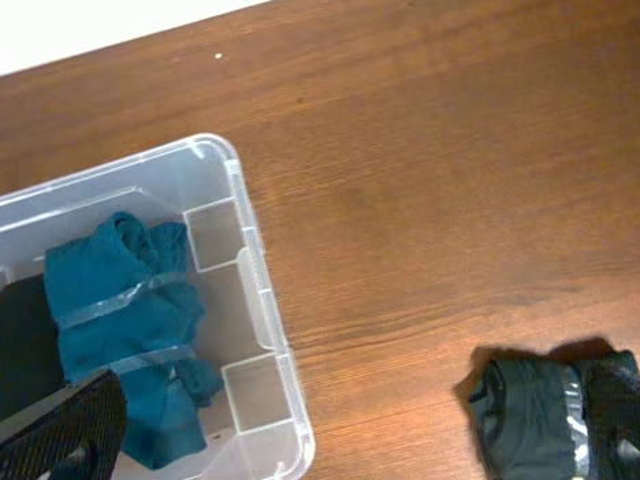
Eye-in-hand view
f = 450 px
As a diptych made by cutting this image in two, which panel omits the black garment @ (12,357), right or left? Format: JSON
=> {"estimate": "right"}
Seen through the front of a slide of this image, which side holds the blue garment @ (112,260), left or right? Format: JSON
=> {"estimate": "left"}
